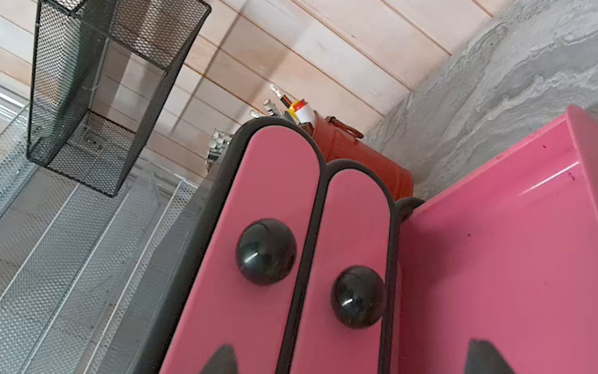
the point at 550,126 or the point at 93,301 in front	The point at 550,126.
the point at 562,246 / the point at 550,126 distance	6 centimeters.
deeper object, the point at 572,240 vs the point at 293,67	The point at 293,67.
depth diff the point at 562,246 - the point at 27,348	-44 centimeters.
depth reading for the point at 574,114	23 centimeters.
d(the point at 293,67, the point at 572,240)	47 centimeters.
